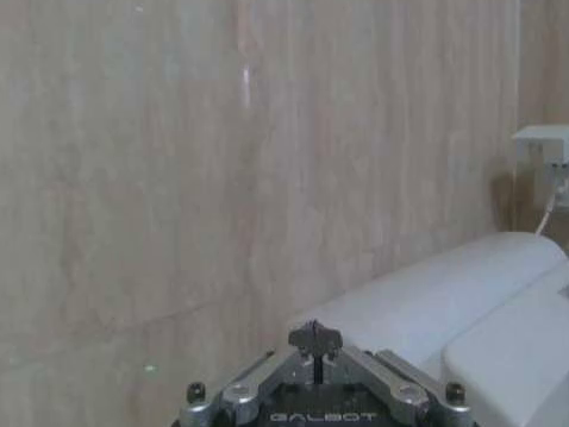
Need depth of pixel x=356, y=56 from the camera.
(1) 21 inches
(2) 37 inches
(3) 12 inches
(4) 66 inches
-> 1
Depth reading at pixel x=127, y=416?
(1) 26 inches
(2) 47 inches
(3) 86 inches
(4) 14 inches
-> 4
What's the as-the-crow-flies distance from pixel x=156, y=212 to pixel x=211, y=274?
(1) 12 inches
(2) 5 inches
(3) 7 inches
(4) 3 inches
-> 4
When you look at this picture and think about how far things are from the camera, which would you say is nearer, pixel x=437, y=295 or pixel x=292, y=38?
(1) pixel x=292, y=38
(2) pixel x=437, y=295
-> 2
